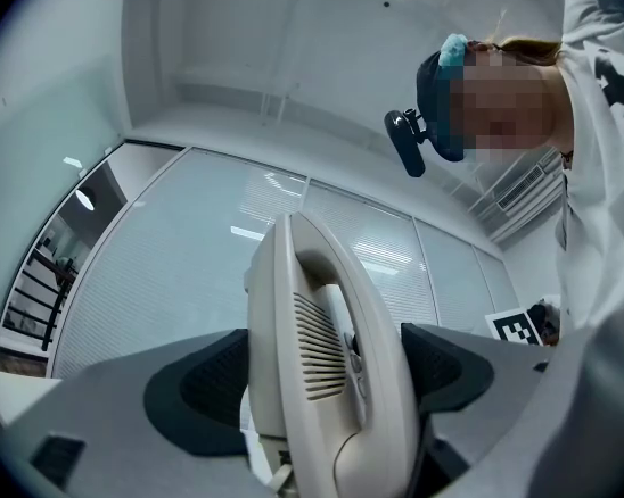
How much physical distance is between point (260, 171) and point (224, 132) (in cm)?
69.6

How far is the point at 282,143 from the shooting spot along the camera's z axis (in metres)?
1.489

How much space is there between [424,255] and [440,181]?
1.593 meters

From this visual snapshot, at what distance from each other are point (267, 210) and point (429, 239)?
1412 mm

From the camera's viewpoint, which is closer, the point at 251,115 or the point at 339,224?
the point at 339,224

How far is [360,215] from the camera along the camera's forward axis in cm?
128.5

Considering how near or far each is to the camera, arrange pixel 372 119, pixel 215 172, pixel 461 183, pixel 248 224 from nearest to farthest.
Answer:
1. pixel 248 224
2. pixel 215 172
3. pixel 372 119
4. pixel 461 183

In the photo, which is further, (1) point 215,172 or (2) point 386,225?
(2) point 386,225

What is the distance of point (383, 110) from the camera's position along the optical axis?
1.462 metres

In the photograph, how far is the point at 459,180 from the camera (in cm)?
188.4

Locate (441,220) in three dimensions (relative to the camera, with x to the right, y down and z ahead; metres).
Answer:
(1.463, -0.318, 1.632)

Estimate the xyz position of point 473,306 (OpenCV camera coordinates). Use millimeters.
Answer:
(1393, 528, 1112)

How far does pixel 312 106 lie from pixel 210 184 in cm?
145.0

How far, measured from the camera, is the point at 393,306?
938 millimetres

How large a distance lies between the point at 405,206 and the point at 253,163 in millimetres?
1454

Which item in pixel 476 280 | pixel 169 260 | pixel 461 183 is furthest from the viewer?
pixel 461 183

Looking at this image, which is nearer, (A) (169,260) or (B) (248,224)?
(A) (169,260)

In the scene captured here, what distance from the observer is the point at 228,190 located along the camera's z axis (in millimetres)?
1055

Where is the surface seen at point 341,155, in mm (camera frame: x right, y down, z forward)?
(306, -1014, 1676)

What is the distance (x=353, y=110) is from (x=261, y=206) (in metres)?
1.550

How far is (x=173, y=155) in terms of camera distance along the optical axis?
114.9 centimetres

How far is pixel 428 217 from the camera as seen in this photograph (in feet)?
5.090

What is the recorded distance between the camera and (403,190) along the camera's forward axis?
1.682 metres
